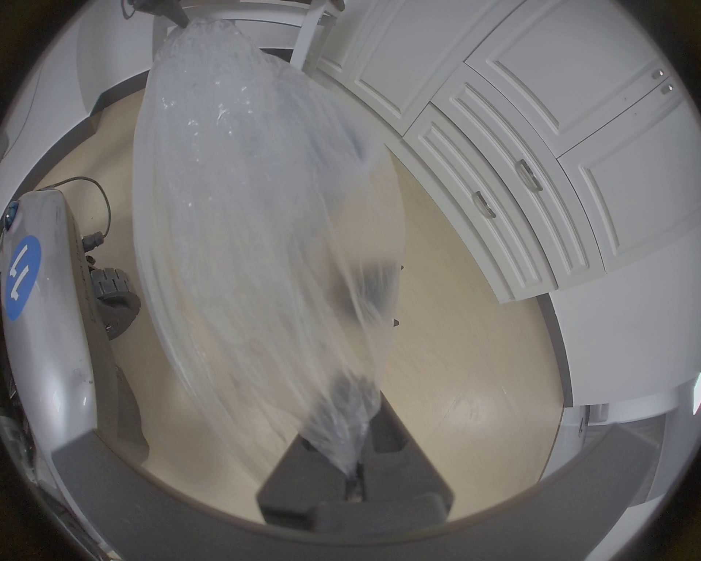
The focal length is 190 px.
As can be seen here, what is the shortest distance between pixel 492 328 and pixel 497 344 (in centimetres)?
6.9

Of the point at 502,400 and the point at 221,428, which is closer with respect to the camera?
the point at 221,428

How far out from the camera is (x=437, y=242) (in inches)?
24.22

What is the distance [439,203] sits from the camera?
681 millimetres

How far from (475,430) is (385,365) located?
456 mm

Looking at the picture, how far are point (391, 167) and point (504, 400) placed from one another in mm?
1030

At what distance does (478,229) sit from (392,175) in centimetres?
37.7

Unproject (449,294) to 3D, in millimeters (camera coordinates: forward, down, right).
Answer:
(561, 42, 314)

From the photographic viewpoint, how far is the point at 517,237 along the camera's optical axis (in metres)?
0.508

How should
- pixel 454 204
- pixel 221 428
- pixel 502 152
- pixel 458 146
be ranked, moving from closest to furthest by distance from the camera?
pixel 221 428 → pixel 502 152 → pixel 458 146 → pixel 454 204

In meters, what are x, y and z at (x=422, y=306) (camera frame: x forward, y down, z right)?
(0.498, 0.069, 0.194)

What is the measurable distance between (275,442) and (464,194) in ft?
2.859

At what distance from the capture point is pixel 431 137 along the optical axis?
543mm

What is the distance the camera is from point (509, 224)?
50.7cm

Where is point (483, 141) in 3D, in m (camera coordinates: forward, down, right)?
(0.424, -0.428, 0.408)

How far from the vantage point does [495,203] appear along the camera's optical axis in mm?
511

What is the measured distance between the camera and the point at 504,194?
1.552ft

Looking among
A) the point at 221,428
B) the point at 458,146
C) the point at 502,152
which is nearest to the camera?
the point at 221,428

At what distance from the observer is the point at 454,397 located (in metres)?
0.455

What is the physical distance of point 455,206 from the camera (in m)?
0.635

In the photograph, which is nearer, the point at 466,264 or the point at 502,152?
the point at 502,152

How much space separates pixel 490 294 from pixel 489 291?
14mm

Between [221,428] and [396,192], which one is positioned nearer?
[221,428]
